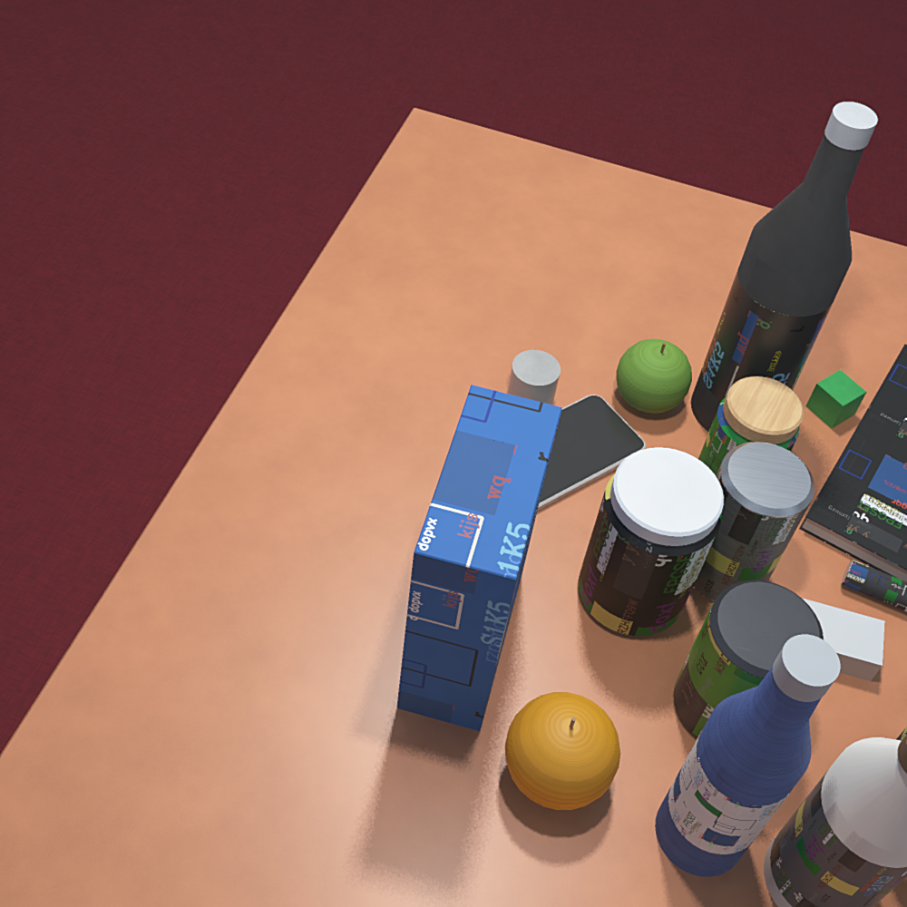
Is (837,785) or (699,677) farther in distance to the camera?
(699,677)

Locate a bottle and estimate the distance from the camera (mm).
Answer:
(788, 271), 865 mm

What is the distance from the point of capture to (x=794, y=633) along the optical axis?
76.5cm

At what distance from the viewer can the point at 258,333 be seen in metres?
2.118

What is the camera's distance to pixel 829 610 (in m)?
0.882

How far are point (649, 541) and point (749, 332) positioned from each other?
0.723 feet

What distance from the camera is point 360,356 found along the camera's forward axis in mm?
1034

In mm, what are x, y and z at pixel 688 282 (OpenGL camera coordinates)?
(223, 162, -1131)

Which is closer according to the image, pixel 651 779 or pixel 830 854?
pixel 830 854

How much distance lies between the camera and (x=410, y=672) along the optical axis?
30.88 inches

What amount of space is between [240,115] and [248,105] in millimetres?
38

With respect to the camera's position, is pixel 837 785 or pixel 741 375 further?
pixel 741 375

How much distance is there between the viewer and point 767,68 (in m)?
2.795

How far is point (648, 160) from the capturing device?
2.532m

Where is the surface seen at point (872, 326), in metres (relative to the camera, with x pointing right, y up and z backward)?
(0.390, 0.118, -1.115)

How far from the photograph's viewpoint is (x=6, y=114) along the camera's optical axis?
96.10 inches

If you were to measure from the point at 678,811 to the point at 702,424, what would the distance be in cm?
37.7

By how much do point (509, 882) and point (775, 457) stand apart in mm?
341
